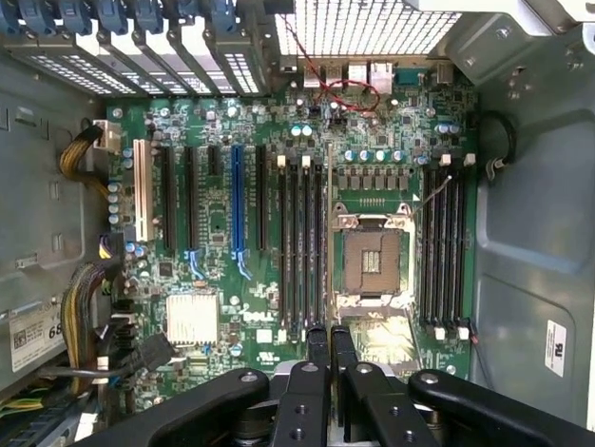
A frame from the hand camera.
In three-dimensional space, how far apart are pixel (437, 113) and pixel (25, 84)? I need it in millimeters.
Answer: Somewhere around 306 mm.
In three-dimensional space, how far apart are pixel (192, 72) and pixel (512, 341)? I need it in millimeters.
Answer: Somewhere around 300 mm.
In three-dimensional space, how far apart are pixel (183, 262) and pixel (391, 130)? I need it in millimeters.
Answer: Somewhere around 214 mm.
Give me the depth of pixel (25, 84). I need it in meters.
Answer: 0.239 m from the camera.
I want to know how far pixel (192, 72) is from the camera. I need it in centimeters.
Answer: Around 26.4 cm.
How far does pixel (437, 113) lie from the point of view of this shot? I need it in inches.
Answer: I'd say 12.6 in.
